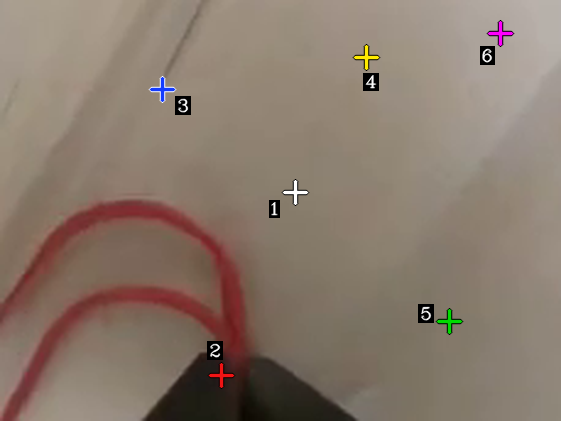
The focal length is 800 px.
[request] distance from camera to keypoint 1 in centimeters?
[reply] roughly 10.1 centimetres
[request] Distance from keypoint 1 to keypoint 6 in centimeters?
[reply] roughly 3.0 centimetres
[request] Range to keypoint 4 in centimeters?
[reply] roughly 9.8 centimetres
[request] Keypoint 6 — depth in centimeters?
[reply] roughly 9.7 centimetres
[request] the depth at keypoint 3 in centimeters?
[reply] roughly 9.9 centimetres
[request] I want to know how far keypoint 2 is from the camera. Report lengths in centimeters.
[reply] roughly 9.6 centimetres
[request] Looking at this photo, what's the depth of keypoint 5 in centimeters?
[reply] roughly 10.2 centimetres
